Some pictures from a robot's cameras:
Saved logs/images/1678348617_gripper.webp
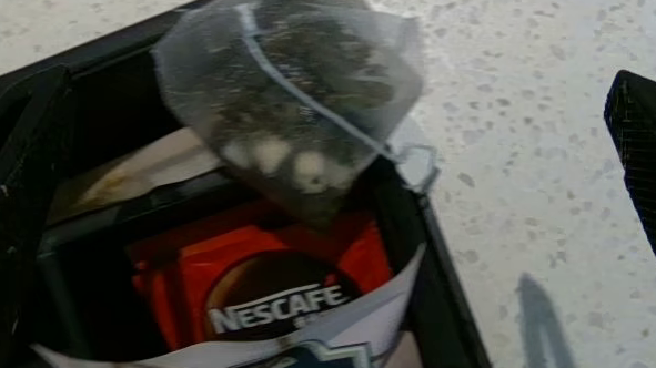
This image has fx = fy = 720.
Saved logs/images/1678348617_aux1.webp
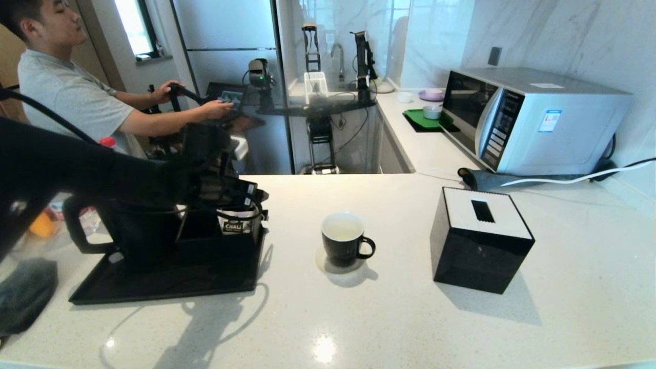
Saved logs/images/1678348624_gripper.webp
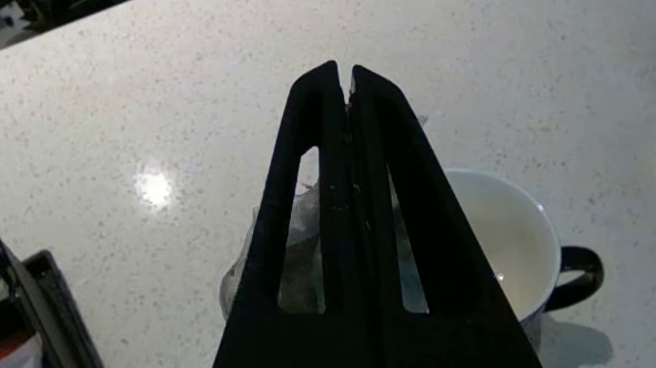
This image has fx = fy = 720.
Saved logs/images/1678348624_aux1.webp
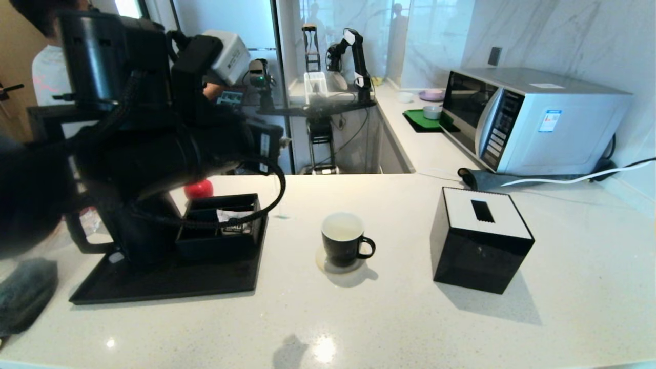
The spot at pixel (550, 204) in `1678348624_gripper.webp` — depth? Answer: 48.6 centimeters
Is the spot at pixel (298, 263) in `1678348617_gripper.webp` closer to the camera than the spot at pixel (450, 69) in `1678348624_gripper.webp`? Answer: yep
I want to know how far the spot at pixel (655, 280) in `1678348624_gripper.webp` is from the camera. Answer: 45.6 centimeters
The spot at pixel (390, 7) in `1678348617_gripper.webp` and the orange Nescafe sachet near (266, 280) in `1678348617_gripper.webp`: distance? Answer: 12.7 centimeters
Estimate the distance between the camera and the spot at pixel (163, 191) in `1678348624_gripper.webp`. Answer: 50.2 centimeters
